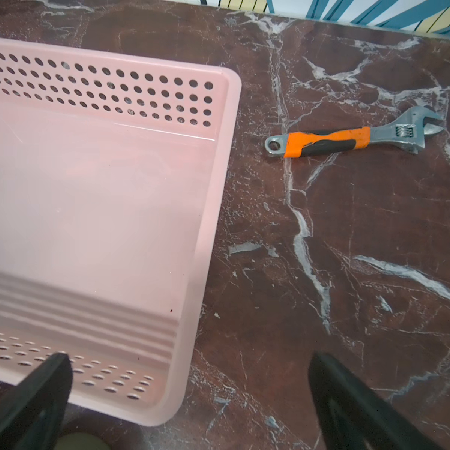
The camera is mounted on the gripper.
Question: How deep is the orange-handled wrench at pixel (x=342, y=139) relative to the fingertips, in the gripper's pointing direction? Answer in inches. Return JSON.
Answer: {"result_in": 8.9}

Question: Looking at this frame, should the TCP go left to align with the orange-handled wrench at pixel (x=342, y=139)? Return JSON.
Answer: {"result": false}

